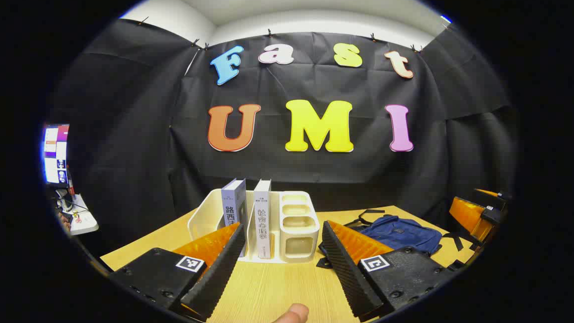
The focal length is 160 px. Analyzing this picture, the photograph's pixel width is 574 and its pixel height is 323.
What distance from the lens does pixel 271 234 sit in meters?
0.499

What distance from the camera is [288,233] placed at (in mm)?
319

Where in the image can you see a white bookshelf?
(299, 226)

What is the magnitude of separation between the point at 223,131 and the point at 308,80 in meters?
0.547

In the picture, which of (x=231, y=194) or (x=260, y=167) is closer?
(x=231, y=194)

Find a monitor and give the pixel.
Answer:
(56, 153)

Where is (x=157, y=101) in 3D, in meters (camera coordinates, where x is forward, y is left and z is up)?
(0.632, 0.763, 0.395)

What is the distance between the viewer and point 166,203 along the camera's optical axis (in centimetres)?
70.9

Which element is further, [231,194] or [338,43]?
[338,43]

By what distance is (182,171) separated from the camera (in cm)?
78.4

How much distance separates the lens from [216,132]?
0.768 meters

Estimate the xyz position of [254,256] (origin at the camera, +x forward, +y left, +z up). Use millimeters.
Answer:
(356, 87, -300)

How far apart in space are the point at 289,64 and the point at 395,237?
1020 millimetres

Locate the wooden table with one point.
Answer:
(275, 290)

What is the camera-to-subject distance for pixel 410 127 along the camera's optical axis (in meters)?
0.660

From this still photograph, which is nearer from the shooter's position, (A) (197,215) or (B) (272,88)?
(A) (197,215)

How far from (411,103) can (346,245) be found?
99.3 centimetres

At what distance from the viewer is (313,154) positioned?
749mm

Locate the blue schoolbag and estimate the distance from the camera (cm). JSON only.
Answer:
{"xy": [400, 232], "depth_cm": 33.5}

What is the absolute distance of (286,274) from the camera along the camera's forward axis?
28.8 cm

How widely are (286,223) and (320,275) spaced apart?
18.9 cm
